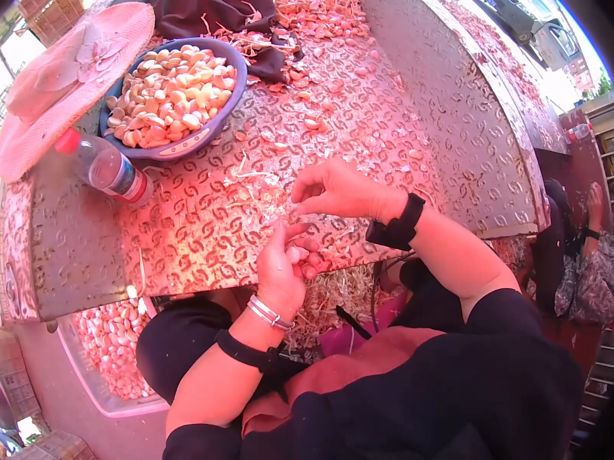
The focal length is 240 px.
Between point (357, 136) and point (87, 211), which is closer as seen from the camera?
point (87, 211)

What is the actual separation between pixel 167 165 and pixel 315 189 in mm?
276

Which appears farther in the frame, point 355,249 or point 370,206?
point 355,249

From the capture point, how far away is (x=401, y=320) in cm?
46.6

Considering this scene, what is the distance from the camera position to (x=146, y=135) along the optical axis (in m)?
0.273

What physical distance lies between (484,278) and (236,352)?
310 mm

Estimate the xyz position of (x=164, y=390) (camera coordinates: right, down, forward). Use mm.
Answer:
(-190, 220, 223)

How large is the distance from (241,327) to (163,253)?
0.212 meters

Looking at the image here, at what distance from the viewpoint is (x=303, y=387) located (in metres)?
0.262

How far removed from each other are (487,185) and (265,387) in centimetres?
51.6

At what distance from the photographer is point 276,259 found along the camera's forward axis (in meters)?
0.278

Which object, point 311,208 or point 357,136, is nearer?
point 311,208

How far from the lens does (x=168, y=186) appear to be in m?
0.368

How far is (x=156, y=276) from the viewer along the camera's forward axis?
342 mm

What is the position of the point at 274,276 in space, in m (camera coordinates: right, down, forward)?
(-0.037, 0.053, 0.267)

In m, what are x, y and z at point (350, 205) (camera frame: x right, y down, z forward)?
(0.050, -0.029, 0.271)

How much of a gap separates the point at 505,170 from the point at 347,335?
566 mm

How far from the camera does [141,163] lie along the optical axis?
0.360m

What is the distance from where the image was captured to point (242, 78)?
310 millimetres

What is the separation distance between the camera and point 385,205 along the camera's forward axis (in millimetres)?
268

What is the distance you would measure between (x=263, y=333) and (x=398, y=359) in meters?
0.179
